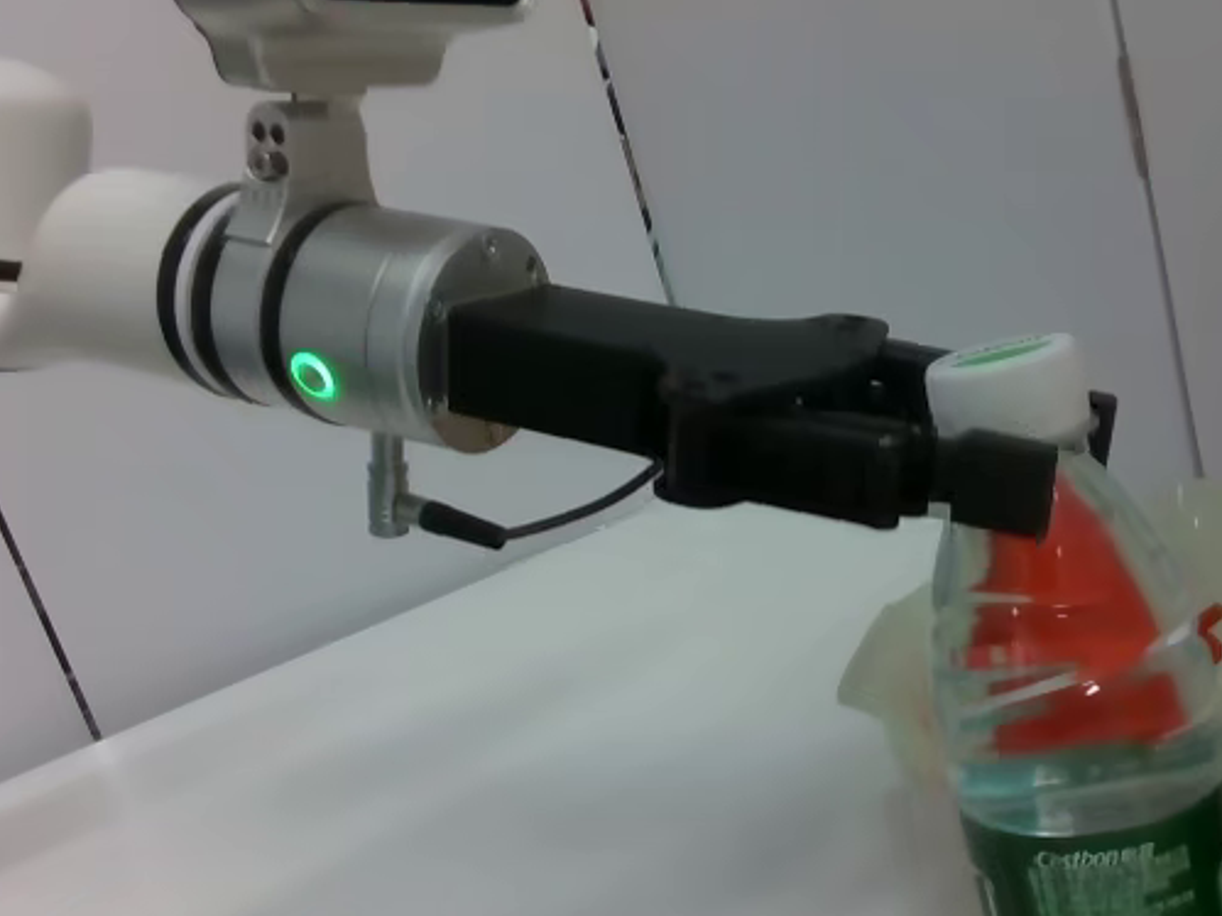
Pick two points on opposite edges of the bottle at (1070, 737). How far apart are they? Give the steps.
Actual span ≈ 5.6 cm
Endpoints: (948, 754), (1217, 717)
Span in pixels = √((1217 - 948)² + (754 - 717)²) = 272 px
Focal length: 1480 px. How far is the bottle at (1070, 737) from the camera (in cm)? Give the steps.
Distance = focal length × actual span / span in pixels = 1480 × 5.6 / 272 = 30.5 cm
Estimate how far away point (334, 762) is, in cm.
68.9
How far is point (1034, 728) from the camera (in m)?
0.31
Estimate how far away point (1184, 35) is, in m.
0.55
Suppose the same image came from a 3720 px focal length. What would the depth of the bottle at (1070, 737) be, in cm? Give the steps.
Distance = focal length × actual span / span in pixels = 3720 × 5.6 / 272 = 76.6 cm
